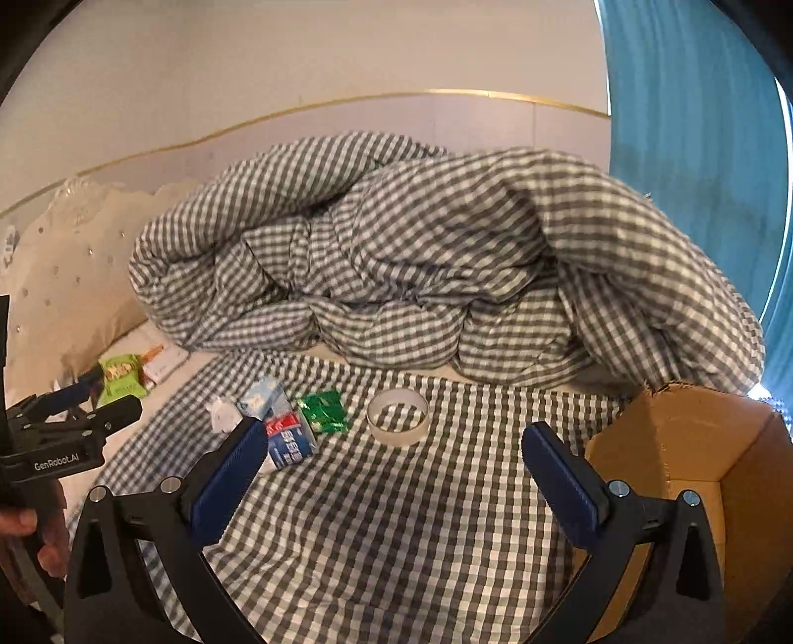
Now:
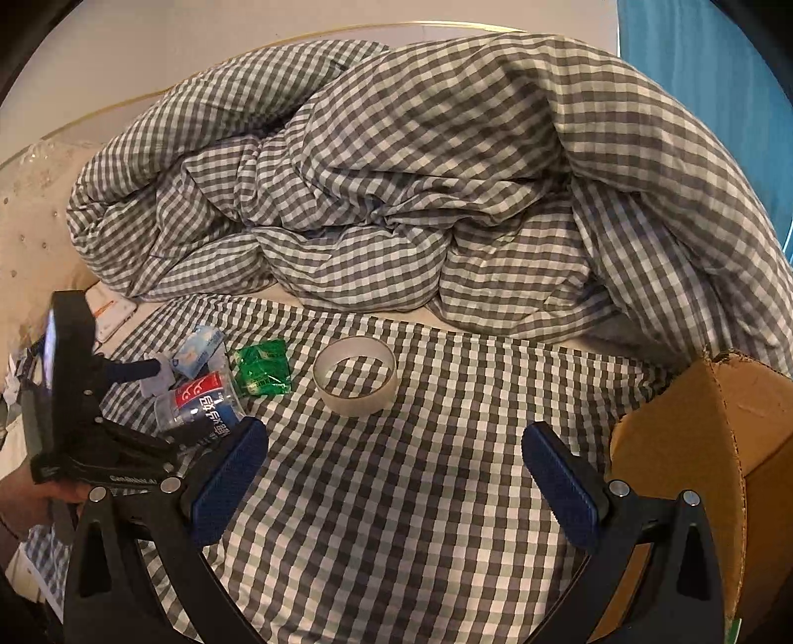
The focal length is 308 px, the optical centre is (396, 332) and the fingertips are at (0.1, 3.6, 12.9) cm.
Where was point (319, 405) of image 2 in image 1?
[371, 439]
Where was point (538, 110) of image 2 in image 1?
[531, 216]
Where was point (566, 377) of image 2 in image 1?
[556, 413]
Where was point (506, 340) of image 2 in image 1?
[510, 388]
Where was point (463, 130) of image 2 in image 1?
[476, 232]
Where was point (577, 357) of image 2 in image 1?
[565, 398]
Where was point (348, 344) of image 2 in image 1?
[390, 394]
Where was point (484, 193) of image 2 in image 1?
[492, 280]
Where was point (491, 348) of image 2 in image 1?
[498, 394]
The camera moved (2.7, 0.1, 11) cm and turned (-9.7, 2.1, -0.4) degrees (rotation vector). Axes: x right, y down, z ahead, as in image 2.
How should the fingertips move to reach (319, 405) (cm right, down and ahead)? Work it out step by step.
In image 1: (371, 439)
Lens distortion: small
Corrected for the turn = (371, 439) rotated by (9.7, -2.1, 0.4) degrees = (360, 383)
Shift in x = 360 - 319 = 41 px
Pixels from centre = 360 - 396 = -36 px
Depth = (focal length * move right - pixels from centre * move ahead) / shift = (308 * 2.7 - (-36) * 11) / 41 = (831.6 - (-396)) / 41 = 1227.6 / 41 = 29.9 cm
Right of the camera ~ -7.9 cm
Down from the camera ~ 7.4 cm
Offset = (right, down, depth) - fingertips = (-7.9, 7.4, 29.9) - (0.1, 3.6, 12.9) = (-8.0, 3.8, 17.0) cm
Between the fingers? no
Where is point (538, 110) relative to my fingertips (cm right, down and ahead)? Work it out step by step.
In image 1: (531, 216)
Lens distortion: too large to triangulate
Depth ~ 18.8 cm
Right of the camera ~ 12.1 cm
Down from the camera ~ -18.9 cm
Offset = (right, down, depth) - fingertips = (12.1, -18.9, 18.8) - (0.1, 3.6, 12.9) = (12.0, -22.5, 5.9) cm
Between the fingers? no
